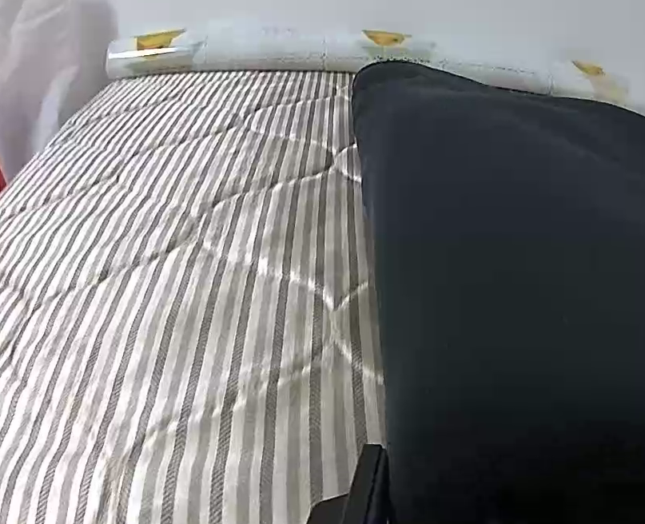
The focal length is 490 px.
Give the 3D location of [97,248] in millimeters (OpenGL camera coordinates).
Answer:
(-120, 10, -242)

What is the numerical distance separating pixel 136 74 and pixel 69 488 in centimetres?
45.0

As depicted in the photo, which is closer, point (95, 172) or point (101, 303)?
point (101, 303)

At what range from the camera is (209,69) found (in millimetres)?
478

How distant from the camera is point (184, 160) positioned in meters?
0.320

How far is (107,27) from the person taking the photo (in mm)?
496

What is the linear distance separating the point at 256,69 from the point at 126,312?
14.05 inches

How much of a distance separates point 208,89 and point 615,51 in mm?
477

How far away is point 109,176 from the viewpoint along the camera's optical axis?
1.019 feet

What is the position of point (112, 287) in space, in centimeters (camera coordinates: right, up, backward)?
(-10.1, -0.9, -21.9)

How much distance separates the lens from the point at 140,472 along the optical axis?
0.142 meters

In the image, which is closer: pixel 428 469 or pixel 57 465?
pixel 428 469

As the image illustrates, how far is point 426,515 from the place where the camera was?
0.296 feet

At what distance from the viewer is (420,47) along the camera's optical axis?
18.51 inches

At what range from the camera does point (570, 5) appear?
0.472 meters

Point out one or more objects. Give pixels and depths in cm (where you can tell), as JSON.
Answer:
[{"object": "dark navy garment", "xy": [599, 291]}, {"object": "striped mattress", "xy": [119, 339], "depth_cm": 19.1}, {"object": "rolled white sheet", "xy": [439, 55], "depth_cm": 47.0}]

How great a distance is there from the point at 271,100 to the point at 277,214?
19.2cm

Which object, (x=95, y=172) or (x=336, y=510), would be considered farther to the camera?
(x=95, y=172)
